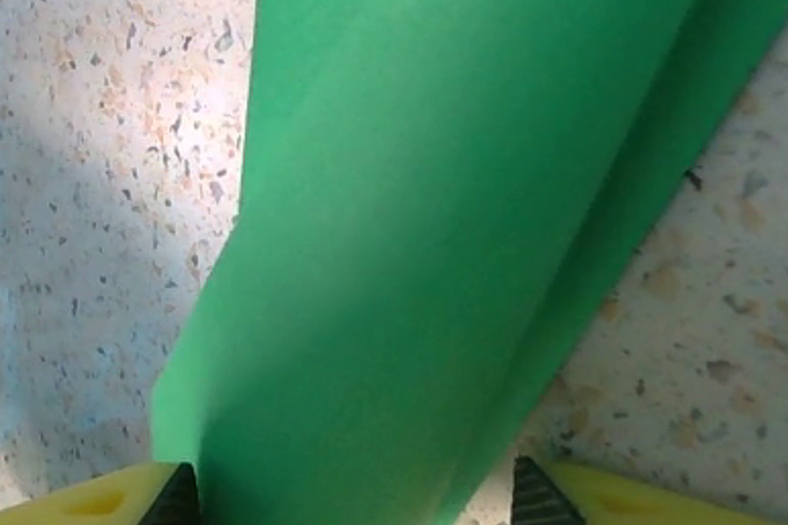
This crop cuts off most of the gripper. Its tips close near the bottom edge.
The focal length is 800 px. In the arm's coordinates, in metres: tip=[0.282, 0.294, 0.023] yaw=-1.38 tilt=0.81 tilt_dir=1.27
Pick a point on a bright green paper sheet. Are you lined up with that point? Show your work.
Bright green paper sheet: at (521, 3)
Where the gripper would land if it went straight down: (357, 503)
Gap right in the picture ≈ 0.021 m
Gap up in the picture ≈ 0.055 m
Picture right, in the arm's axes = (cos(yaw), sin(yaw)) = (cos(-1.38), sin(-1.38)) = (0.190, -0.982)
Picture up, in the arm's axes = (-sin(yaw), cos(yaw)) = (0.982, 0.190)
Move = gap right · picture right + gap up · picture up = 0.021 · (0.190, -0.982) + 0.055 · (0.982, 0.190) = (0.058, -0.010) m
Target = tip + move = (0.282, 0.294) + (0.058, -0.010) = (0.340, 0.284) m
Length of the move = √(0.058² + (-0.010)²) = 0.059 m
Lined up (within 0.02 m)? 0.059 ≥ 0.02, so no
